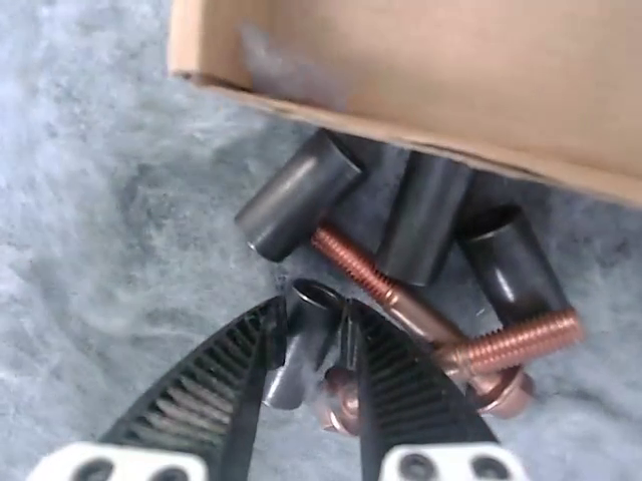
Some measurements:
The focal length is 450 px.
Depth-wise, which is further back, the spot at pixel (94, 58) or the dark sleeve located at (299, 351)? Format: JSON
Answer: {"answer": "spot at pixel (94, 58)"}
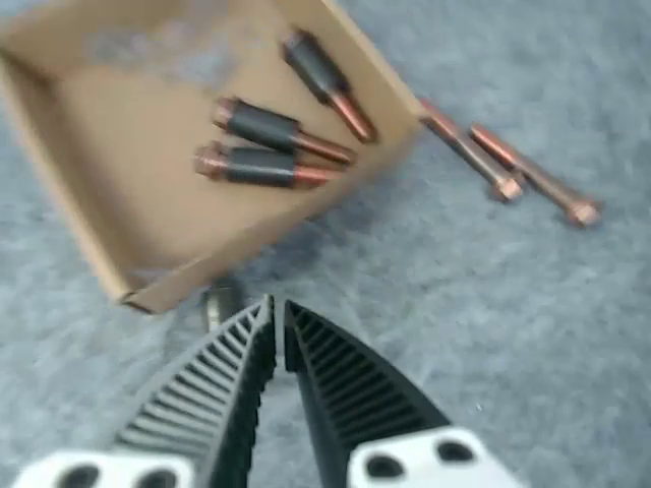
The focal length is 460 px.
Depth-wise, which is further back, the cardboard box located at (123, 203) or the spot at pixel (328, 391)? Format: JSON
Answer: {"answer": "cardboard box located at (123, 203)"}
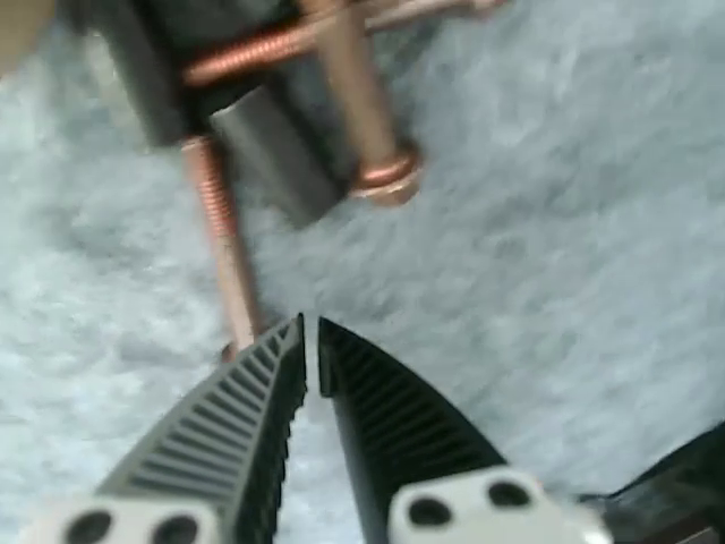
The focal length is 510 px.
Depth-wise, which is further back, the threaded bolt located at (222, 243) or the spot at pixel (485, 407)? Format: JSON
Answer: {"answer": "spot at pixel (485, 407)"}
